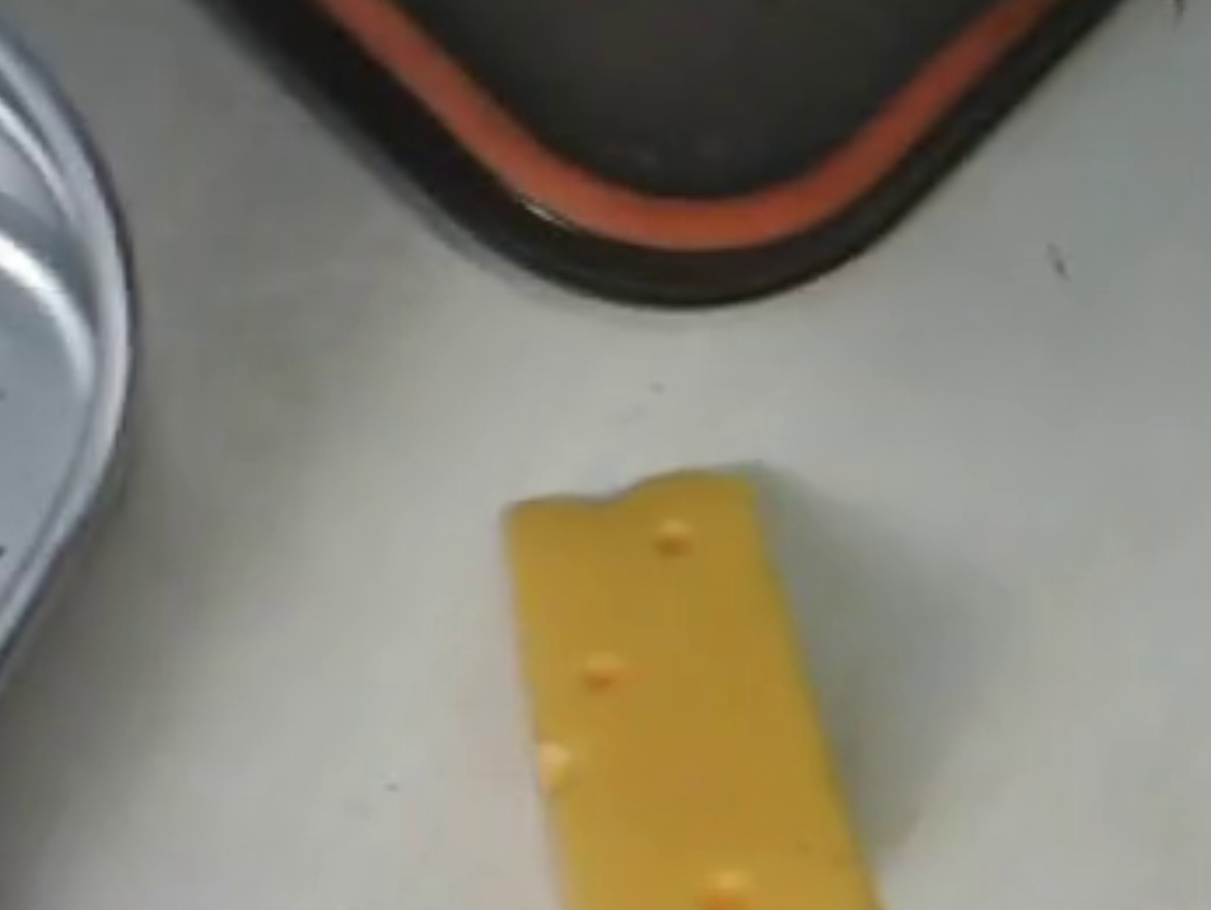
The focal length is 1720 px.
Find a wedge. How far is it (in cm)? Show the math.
Location: (684, 747)
Endpoints: (540, 780), (816, 699)
Apparent size = sqrt((816 - 540)**2 + (780 - 699)**2) = 288 px
Physical size ~ 3.2 cm
Distance from the camera = focal length * physical size / apparent size = 1720 * 3.2 / 288 = 19.1 cm
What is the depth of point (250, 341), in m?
0.216
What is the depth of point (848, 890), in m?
0.182
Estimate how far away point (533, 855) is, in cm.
22.2
